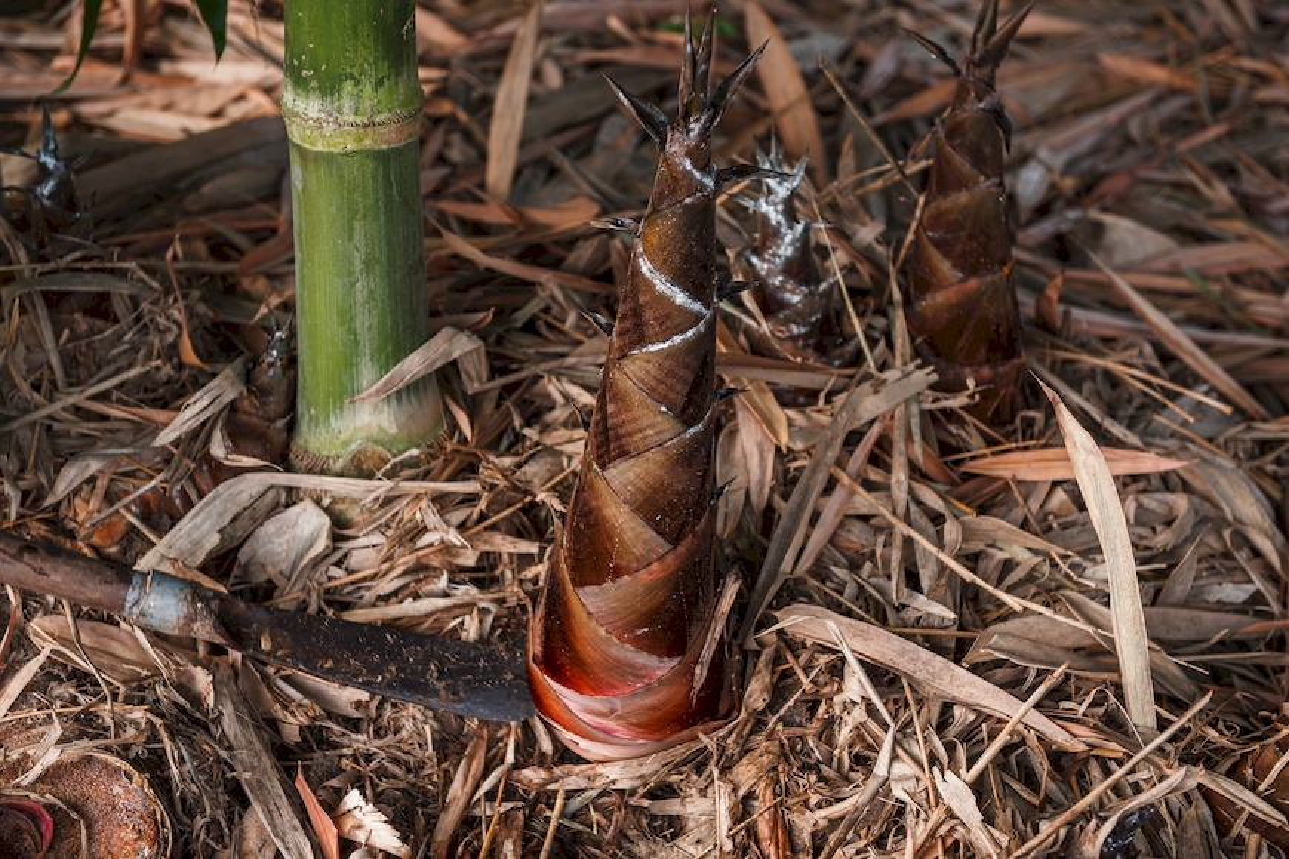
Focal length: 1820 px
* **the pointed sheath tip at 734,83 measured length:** 4.5 cm.
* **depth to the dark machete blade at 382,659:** 93.7 cm.
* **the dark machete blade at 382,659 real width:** 3.5 cm.
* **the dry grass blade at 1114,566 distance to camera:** 90.2 cm.
